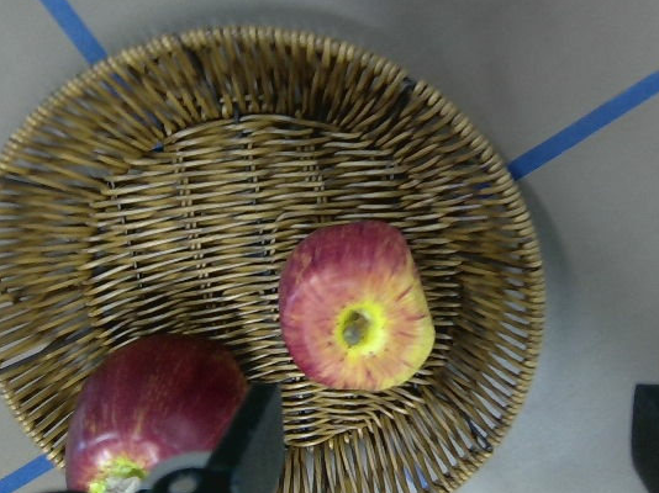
Is a gripper opening of 4 centimeters too small to fit around the apple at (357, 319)? Answer yes or no.
Yes
To reach the apple, does the basket at (164, 184) need to go left or right, judging by the image?
right
In the image, to move the basket at (164, 184) to the apple, is the direction down or up?
down
